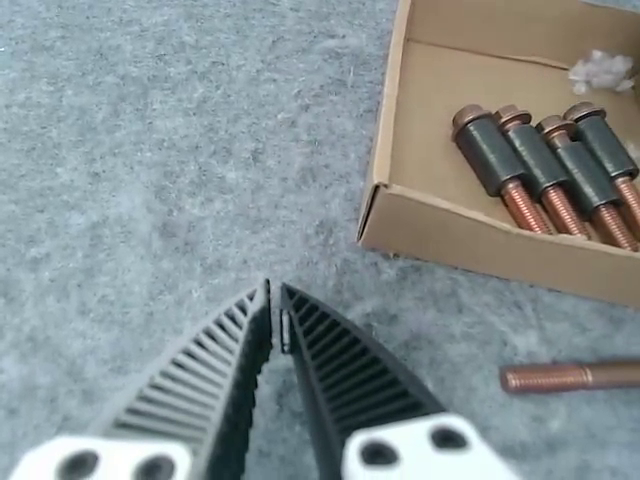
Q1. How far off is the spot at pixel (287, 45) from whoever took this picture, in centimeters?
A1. 26.3 centimeters

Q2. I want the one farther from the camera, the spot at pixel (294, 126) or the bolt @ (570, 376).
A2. the spot at pixel (294, 126)

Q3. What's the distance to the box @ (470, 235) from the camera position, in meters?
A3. 0.165 meters

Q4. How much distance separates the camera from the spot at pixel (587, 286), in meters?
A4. 0.180 meters

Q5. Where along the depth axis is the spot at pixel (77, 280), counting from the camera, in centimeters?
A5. 17.5 centimeters

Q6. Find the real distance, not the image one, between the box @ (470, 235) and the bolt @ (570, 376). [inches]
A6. 2.5 inches

